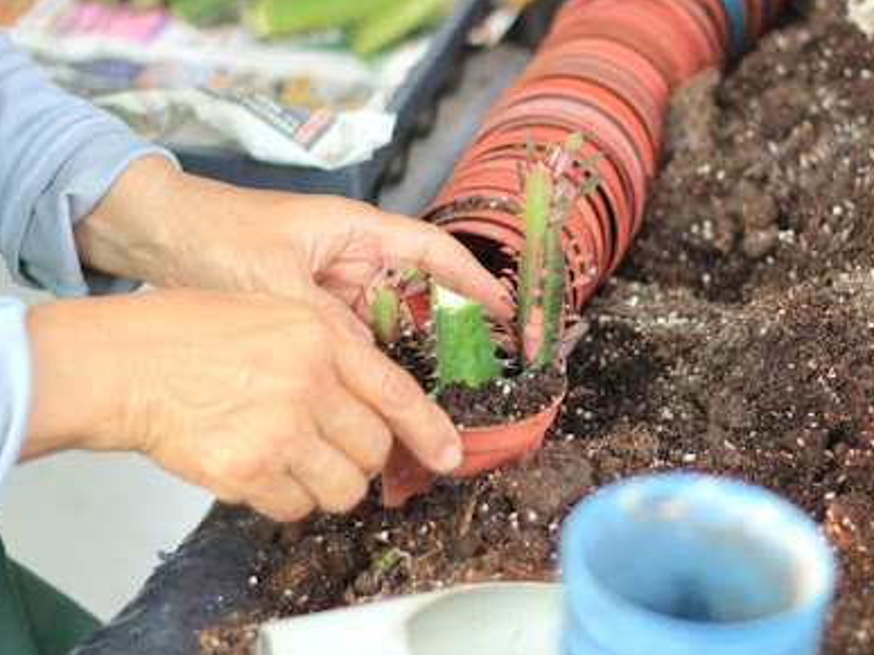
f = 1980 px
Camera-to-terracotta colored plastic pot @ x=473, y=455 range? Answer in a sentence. I'd estimate 35.0 in.
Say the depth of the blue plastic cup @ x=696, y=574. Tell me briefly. 25.0 in.
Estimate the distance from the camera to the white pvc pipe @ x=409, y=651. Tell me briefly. About 30.8 in.
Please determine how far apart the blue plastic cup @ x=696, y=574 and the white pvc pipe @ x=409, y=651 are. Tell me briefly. About 7.3 in apart.
